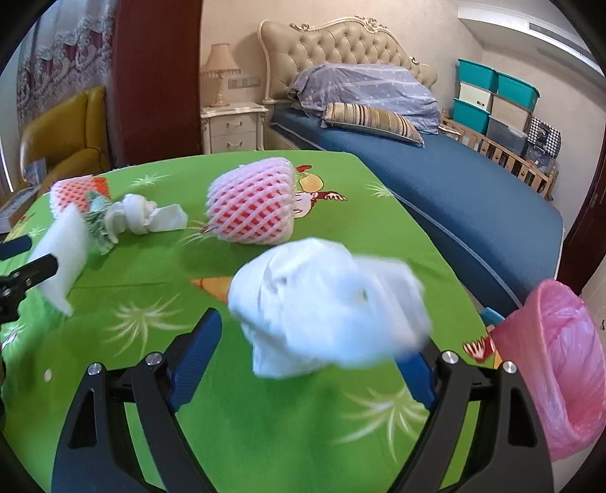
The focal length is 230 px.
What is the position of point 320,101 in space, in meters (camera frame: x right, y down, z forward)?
(0.118, -0.953, 1.284)

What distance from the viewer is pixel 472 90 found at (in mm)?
1890

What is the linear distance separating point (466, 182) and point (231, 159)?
3.041ft

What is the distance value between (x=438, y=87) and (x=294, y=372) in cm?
338.3

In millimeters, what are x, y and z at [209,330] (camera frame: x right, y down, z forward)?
(-43, 37, 98)

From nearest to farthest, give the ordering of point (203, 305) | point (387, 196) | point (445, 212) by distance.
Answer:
point (203, 305), point (387, 196), point (445, 212)

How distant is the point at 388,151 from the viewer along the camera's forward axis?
90.0 centimetres

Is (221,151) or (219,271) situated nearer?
(219,271)

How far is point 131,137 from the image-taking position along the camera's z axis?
508mm

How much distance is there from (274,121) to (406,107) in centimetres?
102.3

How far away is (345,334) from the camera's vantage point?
8.0cm

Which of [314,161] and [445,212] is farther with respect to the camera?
[445,212]

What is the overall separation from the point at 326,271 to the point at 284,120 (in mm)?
1648

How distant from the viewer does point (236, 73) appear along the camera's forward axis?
1.373 meters

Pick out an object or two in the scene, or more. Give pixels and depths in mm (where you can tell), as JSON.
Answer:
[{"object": "blue bed", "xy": [473, 197], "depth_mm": 678}, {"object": "crumpled white paper", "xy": [322, 303], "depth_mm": 88}, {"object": "yellow armchair", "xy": [64, 132]}, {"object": "pink-lined bin", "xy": [557, 360]}, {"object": "nightstand", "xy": [231, 125], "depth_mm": 1346}]

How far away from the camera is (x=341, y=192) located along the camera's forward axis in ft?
1.001

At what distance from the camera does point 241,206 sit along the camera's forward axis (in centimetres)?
17.3

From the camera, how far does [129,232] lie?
21.4cm
